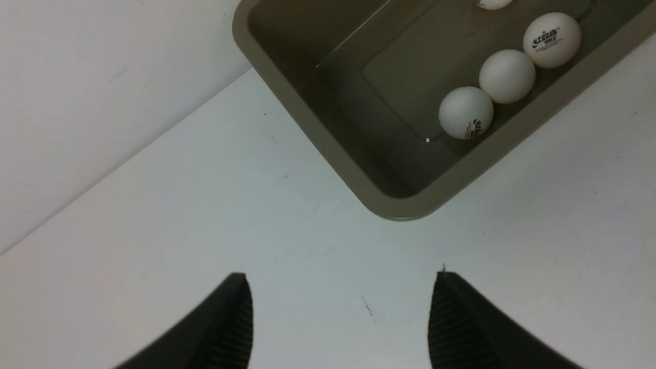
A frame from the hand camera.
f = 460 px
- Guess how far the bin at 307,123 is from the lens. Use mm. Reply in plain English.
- Somewhere near 307 mm.
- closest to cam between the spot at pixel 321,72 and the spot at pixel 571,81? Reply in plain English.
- The spot at pixel 571,81, by the look of it.
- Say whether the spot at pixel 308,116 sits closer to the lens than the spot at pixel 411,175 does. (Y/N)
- Y
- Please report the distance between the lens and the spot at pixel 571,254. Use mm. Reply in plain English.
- Its depth is about 327 mm.
